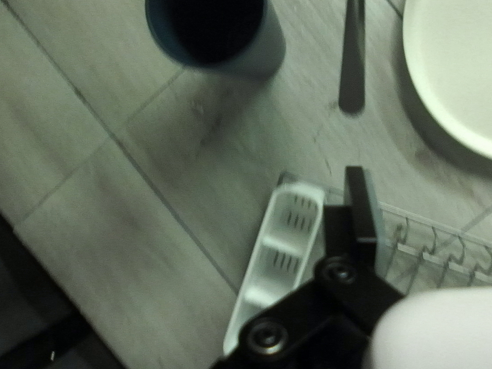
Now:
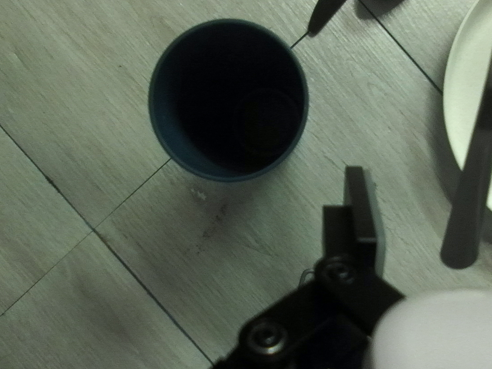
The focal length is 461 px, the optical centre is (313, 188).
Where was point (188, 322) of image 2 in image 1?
[187, 215]
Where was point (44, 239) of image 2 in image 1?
[72, 142]
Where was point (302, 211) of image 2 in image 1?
[283, 125]
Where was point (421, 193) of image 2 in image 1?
[385, 111]
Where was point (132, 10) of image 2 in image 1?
out of view
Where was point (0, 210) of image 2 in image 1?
[38, 116]
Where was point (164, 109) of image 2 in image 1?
[160, 15]
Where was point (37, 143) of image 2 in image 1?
[68, 61]
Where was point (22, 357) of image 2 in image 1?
[54, 239]
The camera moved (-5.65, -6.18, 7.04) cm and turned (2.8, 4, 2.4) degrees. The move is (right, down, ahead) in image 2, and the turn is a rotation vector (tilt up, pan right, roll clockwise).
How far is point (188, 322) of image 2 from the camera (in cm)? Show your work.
Match in image 1: (187, 215)
Lens distortion: small
With the camera's turn undone = (187, 215) rotated by (-2.8, -4, -2.4) degrees = (153, 245)
Parallax in y = 245 - 322 = -77 px
Pixels from centre = 245 - 188 = 57 px
Depth = (focal length · move down - pixels from centre · move ahead) / parallax = (461 · (-6.18) - 57 · 7.04) / (-77) = (-2848.98 - 401.28) / (-77) = -3250.26 / (-77) = 42.2 cm
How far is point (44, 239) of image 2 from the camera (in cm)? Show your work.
Match in image 1: (72, 142)
Lens distortion: small
With the camera's turn undone = (72, 142) rotated by (-2.8, -4, -2.4) degrees = (29, 174)
Parallax in y = 174 - 239 = -65 px
Pixels from centre = 174 - 188 = -14 px
Depth = (focal length · move down - pixels from centre · move ahead) / parallax = (461 · (-6.18) - (-14) · 7.04) / (-65) = (-2848.98 - (-98.56)) / (-65) = -2750.42 / (-65) = 42.3 cm
